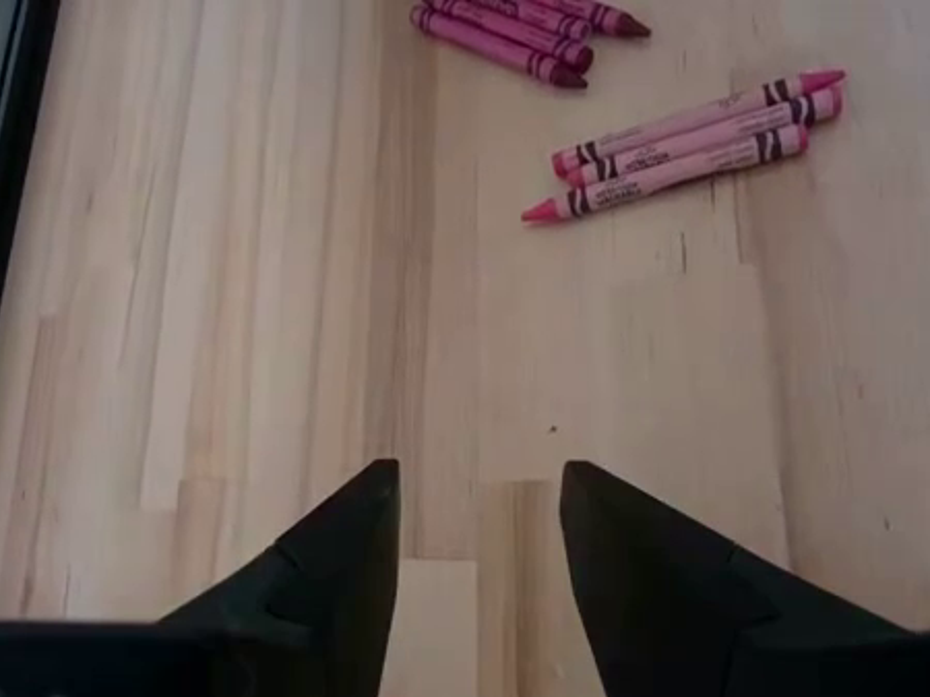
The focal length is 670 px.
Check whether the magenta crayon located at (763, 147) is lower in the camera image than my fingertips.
No.
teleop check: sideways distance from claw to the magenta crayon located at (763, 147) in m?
Right: 0.096 m.
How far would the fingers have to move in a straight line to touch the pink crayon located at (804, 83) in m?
Roughly 0.183 m.
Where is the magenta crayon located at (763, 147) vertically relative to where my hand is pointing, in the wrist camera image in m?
Up: 0.052 m.
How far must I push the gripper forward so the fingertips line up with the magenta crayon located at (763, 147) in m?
Roughly 0.125 m.
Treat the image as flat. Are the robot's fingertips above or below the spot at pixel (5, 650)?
Above.
